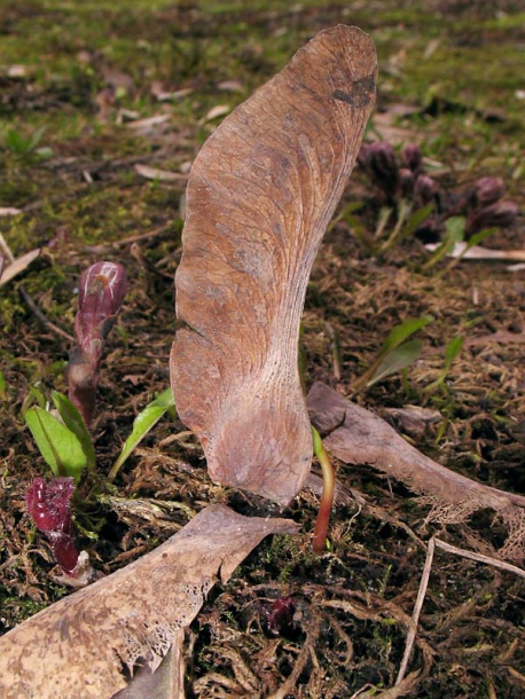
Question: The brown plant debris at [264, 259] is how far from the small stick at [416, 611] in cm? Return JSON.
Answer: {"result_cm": 3.3}

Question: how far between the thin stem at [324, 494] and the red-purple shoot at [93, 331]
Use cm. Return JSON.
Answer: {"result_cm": 3.0}

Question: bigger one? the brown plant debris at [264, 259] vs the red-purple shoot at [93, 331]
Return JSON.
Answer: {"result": "brown plant debris"}

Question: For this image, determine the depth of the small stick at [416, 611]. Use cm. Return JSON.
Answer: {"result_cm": 10.0}

